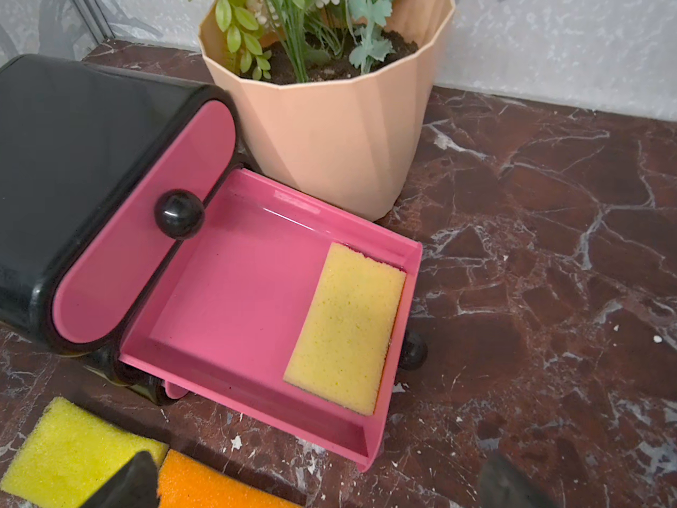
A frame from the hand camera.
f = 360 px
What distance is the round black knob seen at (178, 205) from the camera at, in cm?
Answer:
22.4 centimetres from the camera.
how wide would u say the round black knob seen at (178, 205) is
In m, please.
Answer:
The round black knob seen at (178, 205): about 0.029 metres.
